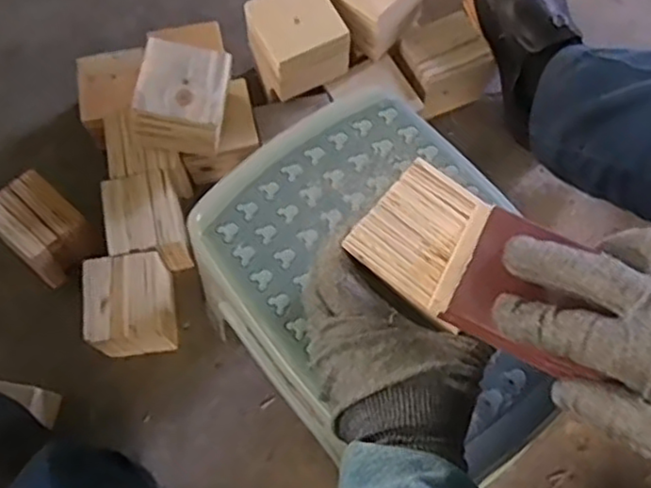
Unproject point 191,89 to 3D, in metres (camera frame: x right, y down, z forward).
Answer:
(-0.148, -0.170, 0.759)

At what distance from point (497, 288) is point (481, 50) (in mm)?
547

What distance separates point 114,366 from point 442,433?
21.46 inches

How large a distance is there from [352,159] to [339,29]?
0.284 m

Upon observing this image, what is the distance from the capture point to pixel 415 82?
0.856 metres

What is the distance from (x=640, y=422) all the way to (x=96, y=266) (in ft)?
1.965

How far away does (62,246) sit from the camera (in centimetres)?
80.0

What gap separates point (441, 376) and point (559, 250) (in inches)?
3.98

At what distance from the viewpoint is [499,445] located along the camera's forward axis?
1.613 feet

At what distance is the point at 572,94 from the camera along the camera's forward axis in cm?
75.2

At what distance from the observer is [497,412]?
0.493 m

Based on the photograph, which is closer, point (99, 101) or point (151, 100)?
point (151, 100)

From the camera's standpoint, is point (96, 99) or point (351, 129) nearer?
point (351, 129)

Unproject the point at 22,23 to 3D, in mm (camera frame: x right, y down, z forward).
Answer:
(-446, -325, 1011)

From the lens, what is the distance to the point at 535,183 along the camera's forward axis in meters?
0.882

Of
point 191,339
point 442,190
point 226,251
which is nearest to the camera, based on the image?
point 442,190

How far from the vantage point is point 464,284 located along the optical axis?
39.4 centimetres

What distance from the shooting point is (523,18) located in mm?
822

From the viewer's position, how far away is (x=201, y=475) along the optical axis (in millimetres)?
781

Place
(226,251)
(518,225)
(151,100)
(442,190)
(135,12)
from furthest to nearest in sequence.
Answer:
(135,12) > (151,100) > (226,251) > (442,190) > (518,225)

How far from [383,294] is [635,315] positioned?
15.7 cm

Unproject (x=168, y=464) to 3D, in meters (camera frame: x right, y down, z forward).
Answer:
(-0.181, 0.254, 0.789)

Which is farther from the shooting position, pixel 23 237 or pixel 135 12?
pixel 135 12
